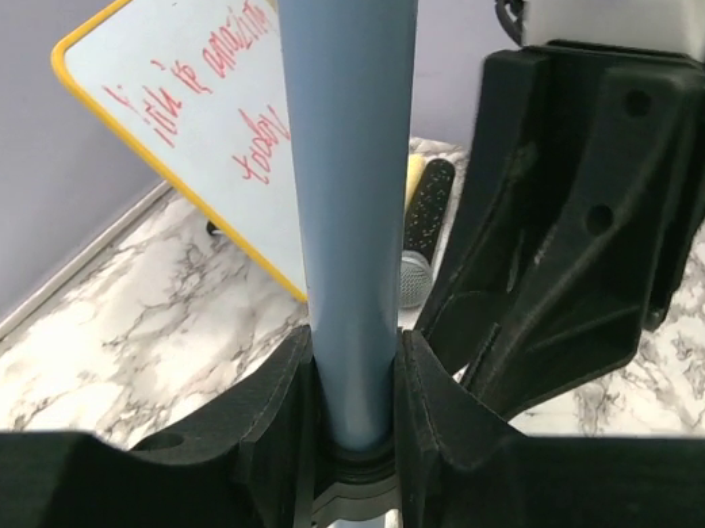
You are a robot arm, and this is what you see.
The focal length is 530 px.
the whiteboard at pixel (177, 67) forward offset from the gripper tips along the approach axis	33.8 centimeters
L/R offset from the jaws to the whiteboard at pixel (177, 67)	left by 16.5 centimeters
